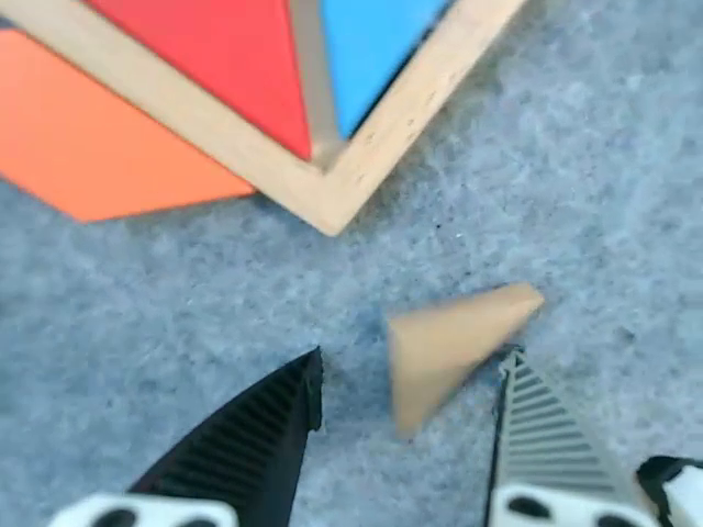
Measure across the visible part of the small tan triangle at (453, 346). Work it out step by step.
True size ≈ 1.8 cm
Endpoints: (418, 311), (473, 367)
Size in pixels = sqrt((473 - 418)^2 + (367 - 311)^2) = 78 px
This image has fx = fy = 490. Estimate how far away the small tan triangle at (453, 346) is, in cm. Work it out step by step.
Distance = focal length * true size / size in pixels = 490 * 1.8 / 78 = 11.3 cm
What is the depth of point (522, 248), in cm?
10.9
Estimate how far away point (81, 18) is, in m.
0.080
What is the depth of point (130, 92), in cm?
8.5
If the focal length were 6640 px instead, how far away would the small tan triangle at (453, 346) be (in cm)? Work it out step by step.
Distance = focal length * true size / size in pixels = 6640 * 1.8 / 78 = 153.2 cm
